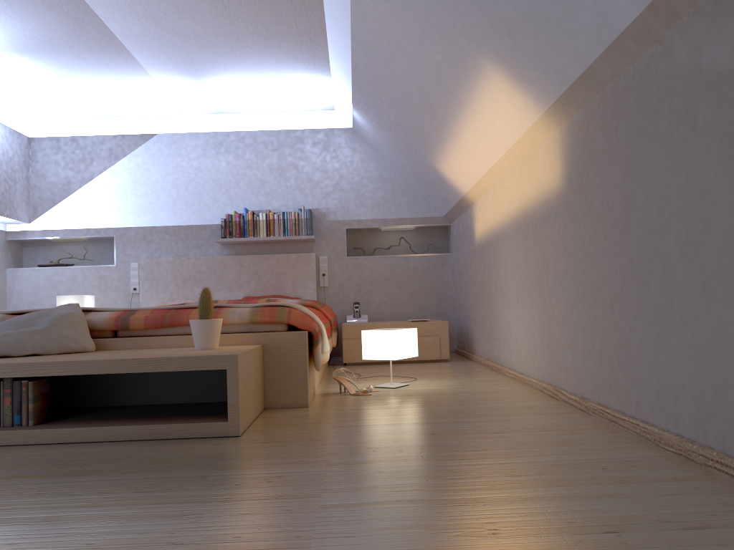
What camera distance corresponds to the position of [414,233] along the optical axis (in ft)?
21.0

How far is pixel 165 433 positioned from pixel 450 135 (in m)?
2.63

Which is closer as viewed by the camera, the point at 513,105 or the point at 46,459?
the point at 46,459

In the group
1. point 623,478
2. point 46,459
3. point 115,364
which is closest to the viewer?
point 623,478

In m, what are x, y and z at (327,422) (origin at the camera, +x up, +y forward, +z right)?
(-0.60, 2.60, -0.16)

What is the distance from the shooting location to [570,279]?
2.80 m

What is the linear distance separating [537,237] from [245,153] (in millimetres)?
3639

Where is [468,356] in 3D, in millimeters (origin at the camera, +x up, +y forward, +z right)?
(-678, 5296, 845)

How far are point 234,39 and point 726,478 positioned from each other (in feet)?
13.2

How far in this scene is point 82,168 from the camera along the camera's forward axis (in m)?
6.09

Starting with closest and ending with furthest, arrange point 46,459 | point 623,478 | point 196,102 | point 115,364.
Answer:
point 623,478, point 46,459, point 115,364, point 196,102

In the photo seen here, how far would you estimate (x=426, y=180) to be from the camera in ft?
18.1

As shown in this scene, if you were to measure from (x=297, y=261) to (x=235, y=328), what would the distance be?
285cm

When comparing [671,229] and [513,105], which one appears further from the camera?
[513,105]

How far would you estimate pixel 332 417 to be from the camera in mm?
2702

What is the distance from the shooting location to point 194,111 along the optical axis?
19.8ft

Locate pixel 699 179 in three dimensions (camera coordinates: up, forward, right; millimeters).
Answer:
(261, 1733, 906)

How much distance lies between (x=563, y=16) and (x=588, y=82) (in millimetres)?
304

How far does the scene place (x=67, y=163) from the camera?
6.08 m

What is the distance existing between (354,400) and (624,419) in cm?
136

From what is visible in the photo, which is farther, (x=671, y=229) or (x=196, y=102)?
(x=196, y=102)

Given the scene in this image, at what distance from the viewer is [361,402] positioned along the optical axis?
3120 mm

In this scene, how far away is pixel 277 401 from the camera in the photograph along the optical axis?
3010 mm
